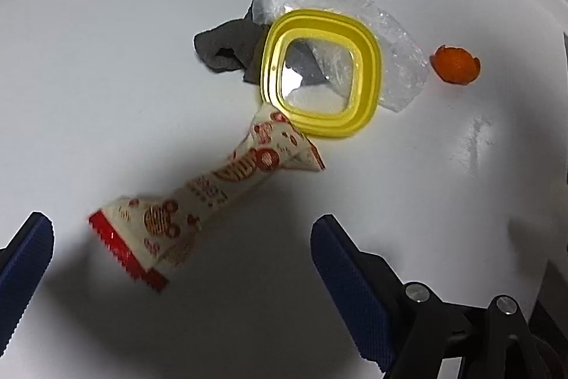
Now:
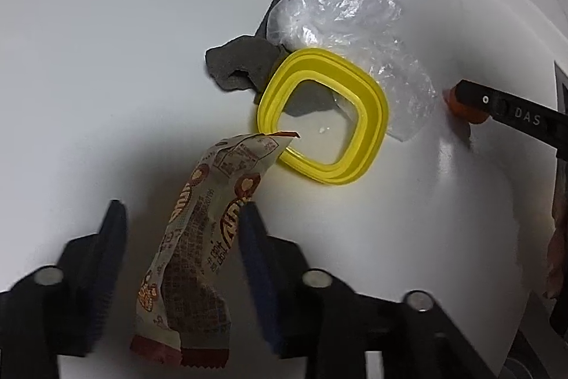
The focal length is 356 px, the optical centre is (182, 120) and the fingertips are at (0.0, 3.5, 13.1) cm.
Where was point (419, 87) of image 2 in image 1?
[409, 58]
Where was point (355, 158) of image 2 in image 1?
[356, 111]
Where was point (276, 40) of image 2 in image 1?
[261, 21]
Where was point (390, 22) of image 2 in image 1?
out of view
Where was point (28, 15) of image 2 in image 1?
[33, 21]
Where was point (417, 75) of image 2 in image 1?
[406, 47]
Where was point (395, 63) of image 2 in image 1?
[382, 36]
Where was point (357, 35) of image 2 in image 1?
[338, 9]
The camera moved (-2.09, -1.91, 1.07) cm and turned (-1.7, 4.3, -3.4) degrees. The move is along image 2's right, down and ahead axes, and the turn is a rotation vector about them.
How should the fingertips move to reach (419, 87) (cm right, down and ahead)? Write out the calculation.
In image 1: (409, 58)
Lens distortion: too large to triangulate
Depth by eye ≈ 22.0 cm
Right of the camera ≈ 17.5 cm
Down from the camera ≈ -2.5 cm
Offset = (right, down, depth) − fingertips = (17.5, -2.5, 22.0) − (0.0, 3.5, 13.1) = (17.5, -6.0, 8.9) cm
Between the fingers? no
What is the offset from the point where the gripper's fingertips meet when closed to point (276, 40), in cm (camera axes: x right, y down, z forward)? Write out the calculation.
In image 1: (261, 21)
Lens distortion: small
Without the rotation = (261, 21) rotated by (1.7, -4.3, 3.4) degrees = (240, 15)
Parallax in x = 240 − 276 = -36 px
Pixels from centre = 240 − 182 = 58 px
Depth = (focal length × move right − pixels from centre × move ahead) / parallax = (356 × (-2.09) − 58 × 1.07) / (-36) = (-744.04 − 62.06) / (-36) = -806.1 / (-36) = 22.4 cm
Right of the camera ≈ 6.2 cm
Down from the camera ≈ -5.2 cm
Offset = (right, down, depth) − fingertips = (6.2, -5.2, 22.4) − (0.0, 3.5, 13.1) = (6.2, -8.7, 9.3) cm
Between the fingers? no
